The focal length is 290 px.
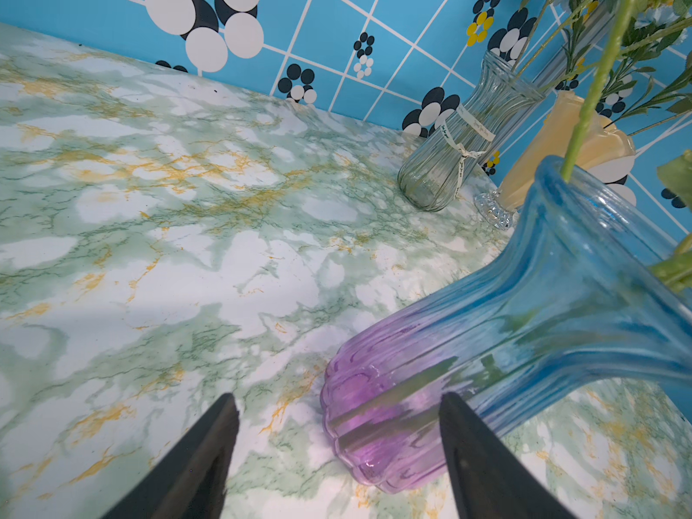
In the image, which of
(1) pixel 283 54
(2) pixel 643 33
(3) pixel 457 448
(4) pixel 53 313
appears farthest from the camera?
(2) pixel 643 33

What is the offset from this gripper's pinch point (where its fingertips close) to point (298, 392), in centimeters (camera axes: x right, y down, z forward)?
(-3.5, 5.6, 14.4)

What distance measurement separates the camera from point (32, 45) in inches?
11.74

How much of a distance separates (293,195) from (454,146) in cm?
25.0

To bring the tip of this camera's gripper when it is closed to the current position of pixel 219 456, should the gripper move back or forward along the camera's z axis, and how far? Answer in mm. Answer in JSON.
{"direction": "back", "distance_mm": 23}

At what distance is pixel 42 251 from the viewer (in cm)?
20.4

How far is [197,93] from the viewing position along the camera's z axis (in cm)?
39.2

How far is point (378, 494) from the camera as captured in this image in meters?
0.230

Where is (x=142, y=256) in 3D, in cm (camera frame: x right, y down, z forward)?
(-17.2, -0.3, 23.7)

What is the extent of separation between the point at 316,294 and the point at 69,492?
20.7 cm

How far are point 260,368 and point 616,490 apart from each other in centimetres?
42.6

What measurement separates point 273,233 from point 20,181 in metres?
0.211

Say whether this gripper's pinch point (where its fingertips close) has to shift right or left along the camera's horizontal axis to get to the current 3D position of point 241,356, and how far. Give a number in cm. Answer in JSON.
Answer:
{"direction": "left", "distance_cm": 8.0}

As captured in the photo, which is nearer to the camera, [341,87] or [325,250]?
[325,250]

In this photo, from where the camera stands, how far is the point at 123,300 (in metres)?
0.213

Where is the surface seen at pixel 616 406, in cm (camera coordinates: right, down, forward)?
(39.5, 20.2, 45.4)

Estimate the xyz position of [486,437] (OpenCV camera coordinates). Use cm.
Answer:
(3.8, 4.5, 8.2)

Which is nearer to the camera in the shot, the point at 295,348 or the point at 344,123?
the point at 295,348

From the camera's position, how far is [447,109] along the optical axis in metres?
0.678

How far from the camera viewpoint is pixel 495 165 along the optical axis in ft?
2.752

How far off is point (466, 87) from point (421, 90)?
0.402 ft

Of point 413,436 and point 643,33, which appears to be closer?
point 413,436

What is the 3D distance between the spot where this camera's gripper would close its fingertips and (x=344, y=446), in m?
0.147

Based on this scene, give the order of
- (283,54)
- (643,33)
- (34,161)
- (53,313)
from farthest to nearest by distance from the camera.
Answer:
1. (643,33)
2. (283,54)
3. (34,161)
4. (53,313)

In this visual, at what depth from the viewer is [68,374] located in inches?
7.01

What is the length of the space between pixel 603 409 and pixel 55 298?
636 mm

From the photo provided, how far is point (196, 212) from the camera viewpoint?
0.287 metres
